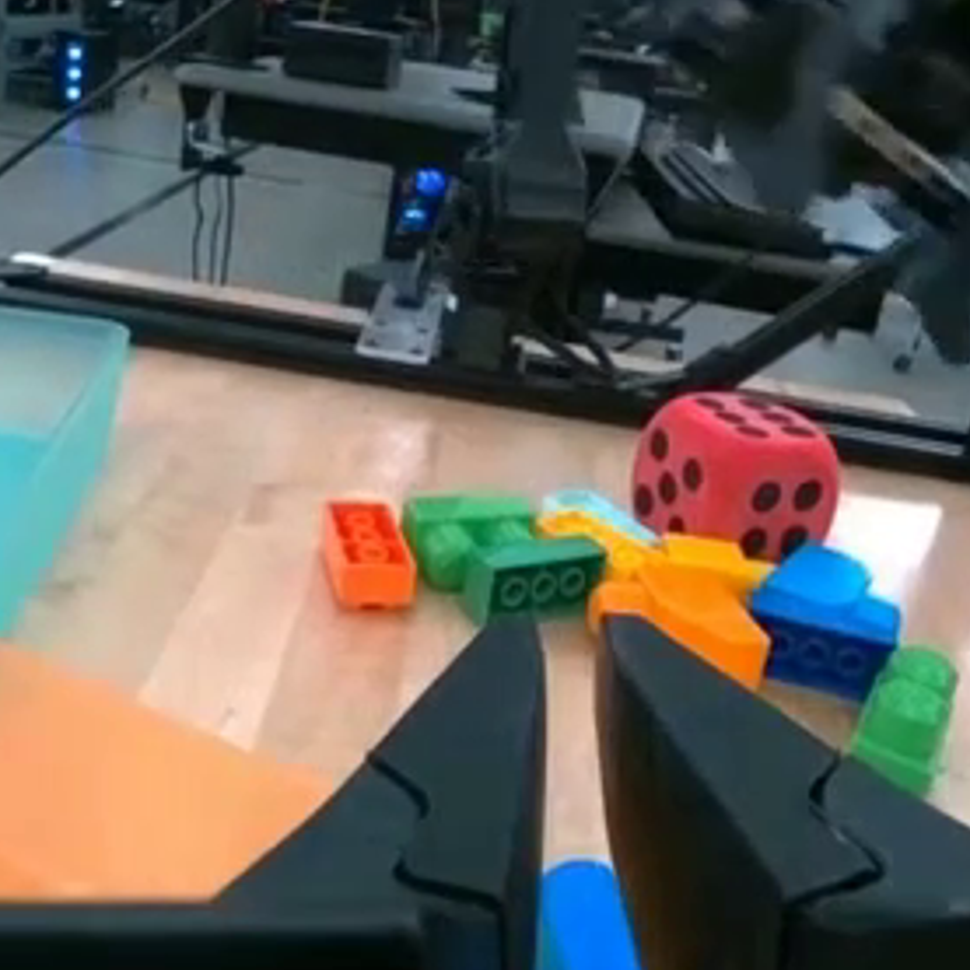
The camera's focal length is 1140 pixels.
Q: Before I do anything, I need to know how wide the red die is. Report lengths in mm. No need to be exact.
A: 105mm.
